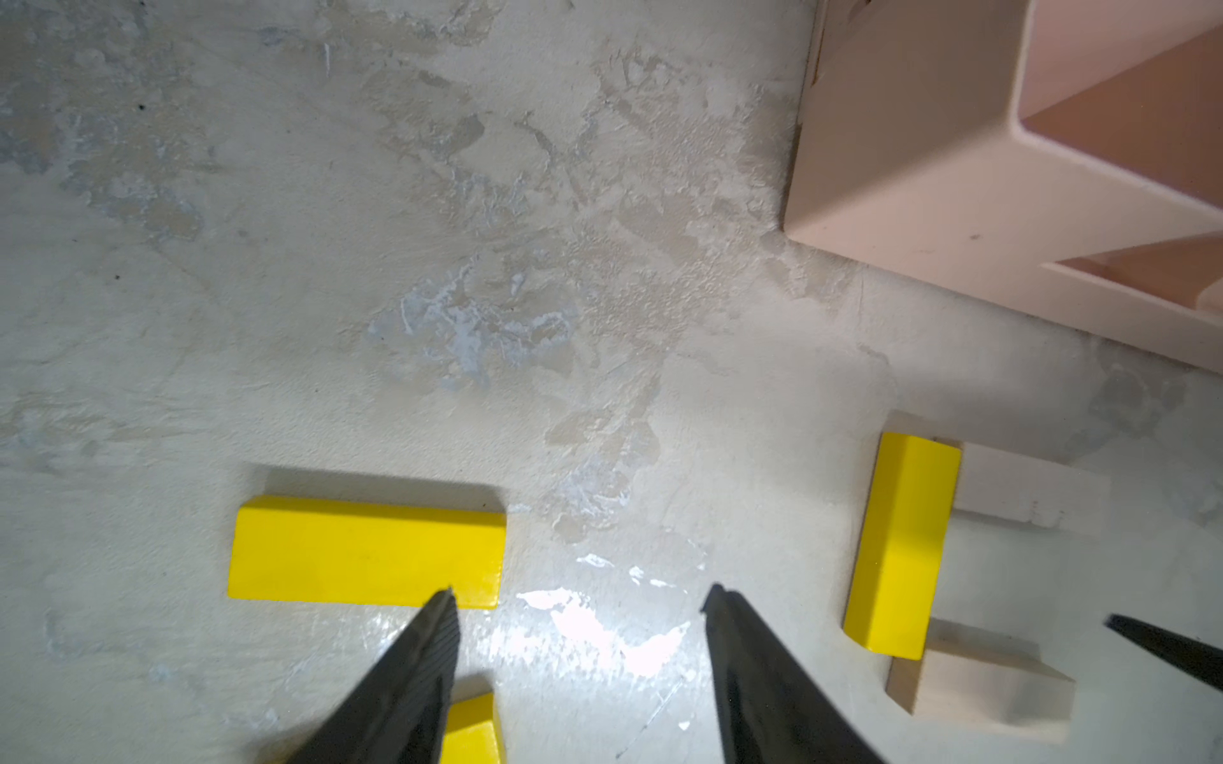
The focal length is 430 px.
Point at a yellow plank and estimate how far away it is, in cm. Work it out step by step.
Pixel: (316, 550)
Opposite edges: (233, 545), (502, 565)
Span in the image = √((502 - 233)² + (565 - 545)²) = 270 px
Physical span ≈ 9.0 cm
Depth = focal length · physical span / span in the image = 430 · 9.0 / 270 = 14.3 cm
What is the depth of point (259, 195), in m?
0.16
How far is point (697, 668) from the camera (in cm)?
18.7
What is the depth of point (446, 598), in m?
0.10
